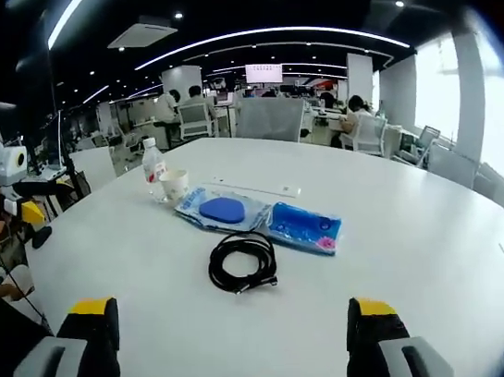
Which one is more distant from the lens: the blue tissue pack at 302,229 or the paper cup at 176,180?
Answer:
The paper cup.
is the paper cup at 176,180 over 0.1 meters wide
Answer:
No.
